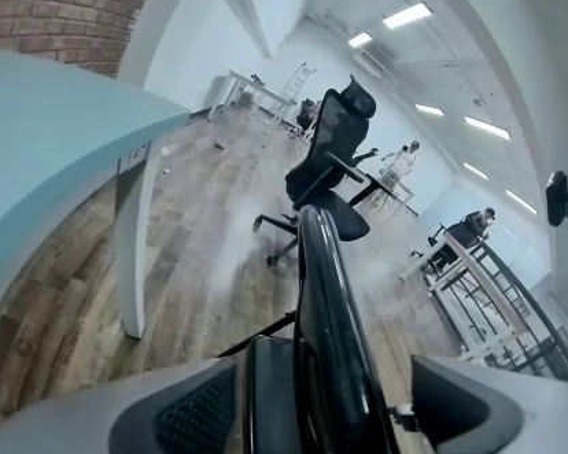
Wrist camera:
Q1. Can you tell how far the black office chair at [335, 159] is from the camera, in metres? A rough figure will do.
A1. 0.97 metres

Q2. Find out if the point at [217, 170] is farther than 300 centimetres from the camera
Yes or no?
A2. No

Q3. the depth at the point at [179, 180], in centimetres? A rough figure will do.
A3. 157 centimetres

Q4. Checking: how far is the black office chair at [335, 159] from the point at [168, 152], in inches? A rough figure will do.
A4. 62 inches

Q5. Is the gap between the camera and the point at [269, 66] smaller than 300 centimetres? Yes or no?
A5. No

